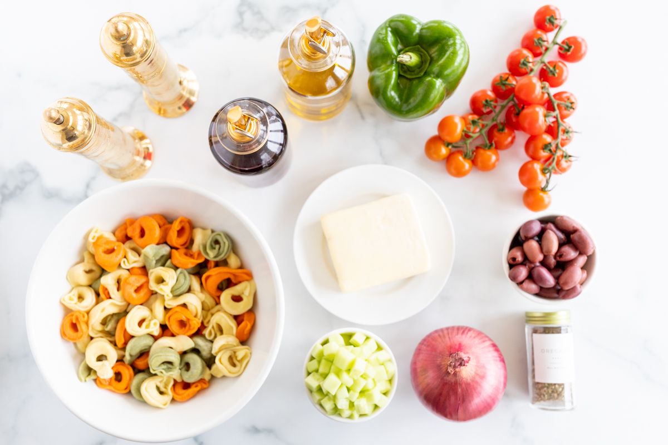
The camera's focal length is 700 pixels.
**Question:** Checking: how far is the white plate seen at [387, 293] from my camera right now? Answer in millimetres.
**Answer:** 693 mm.

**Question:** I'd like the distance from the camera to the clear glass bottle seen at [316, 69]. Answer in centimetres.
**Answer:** 62.0 cm.

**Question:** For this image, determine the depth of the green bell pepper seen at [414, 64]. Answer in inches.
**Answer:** 26.5 in.

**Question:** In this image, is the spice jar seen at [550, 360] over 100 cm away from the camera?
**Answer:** Nope.

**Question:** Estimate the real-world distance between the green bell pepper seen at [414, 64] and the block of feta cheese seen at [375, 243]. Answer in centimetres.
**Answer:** 17.5 cm.

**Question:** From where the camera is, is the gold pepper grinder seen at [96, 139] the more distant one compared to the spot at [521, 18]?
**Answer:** Nope.

